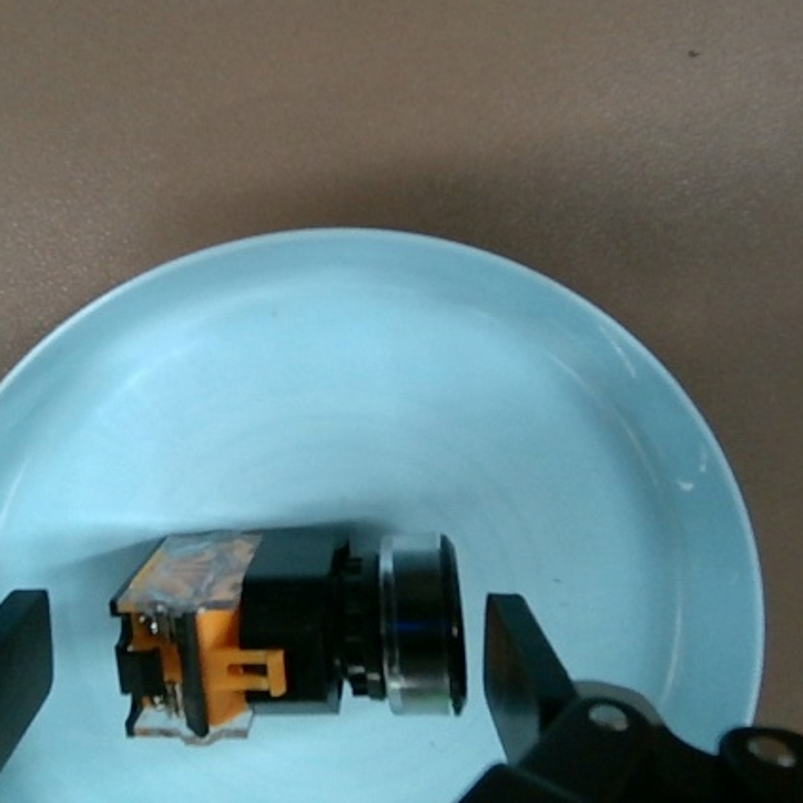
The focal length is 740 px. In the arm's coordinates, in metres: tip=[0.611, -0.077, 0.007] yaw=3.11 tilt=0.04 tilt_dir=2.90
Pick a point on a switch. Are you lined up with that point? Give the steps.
Switch: pixel (268, 634)
Where the gripper would land: (267, 633)
Error right in the picture ≈ 0.002 m
Error up in the picture ≈ 0.012 m
Picture right, in the arm's axes = (cos(yaw), sin(yaw)) = (cos(3.11), sin(3.11)) = (-1.000, 0.032)
Picture up, in the arm's axes = (-sin(yaw), cos(yaw)) = (-0.032, -1.000)
Move = error right · picture right + error up · picture up = 0.002 · (-1.000, 0.032) + 0.012 · (-0.032, -1.000) = (-0.002, -0.012) m
Target = tip + move = (0.611, -0.077) + (-0.002, -0.012) = (0.609, -0.089) m
Length of the move = √((-0.002)² + (-0.012)²) = 0.012 m
Lined up (within 0.02 m)? 0.012 < 0.02, so yes
